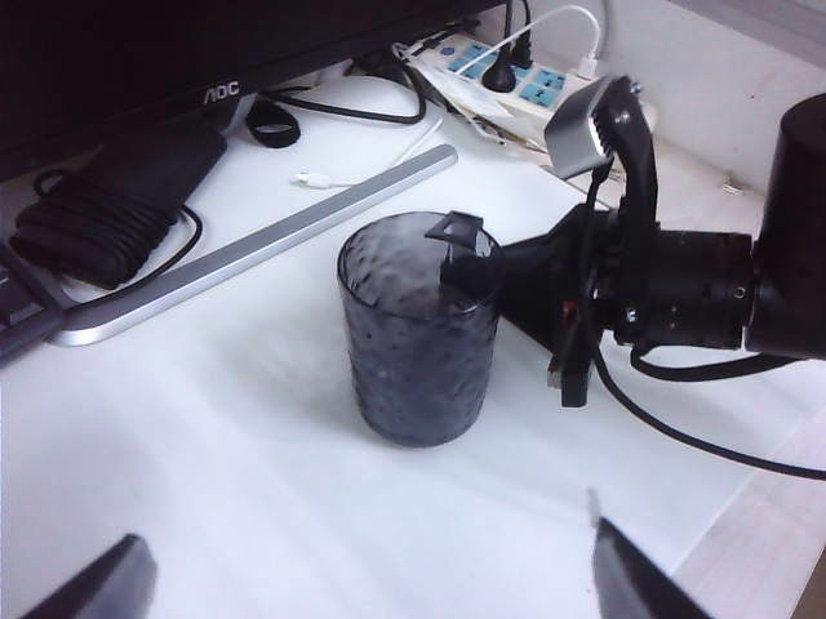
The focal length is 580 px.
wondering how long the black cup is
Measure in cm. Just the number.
11.8
